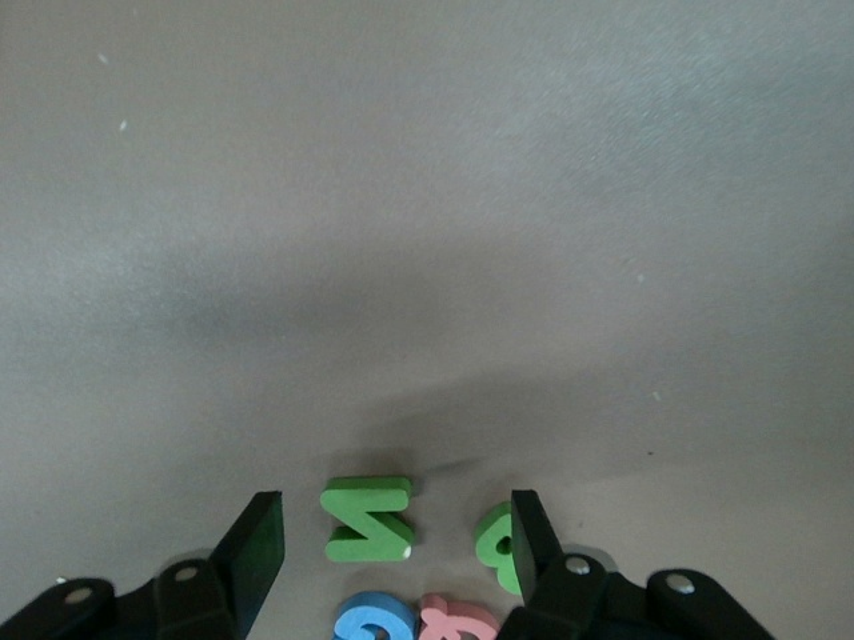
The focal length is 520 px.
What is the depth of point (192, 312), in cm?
17.9
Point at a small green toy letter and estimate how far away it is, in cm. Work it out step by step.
Location: (366, 503)
Endpoints: (366, 478), (368, 561)
Size in the image = √((368 − 366)² + (561 − 478)²) = 83 px
Physical size ≈ 3.1 cm
Distance = focal length × physical size / size in the image = 520 × 3.1 / 83 = 19.4 cm
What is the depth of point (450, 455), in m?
0.186
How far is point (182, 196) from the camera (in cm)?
17.1
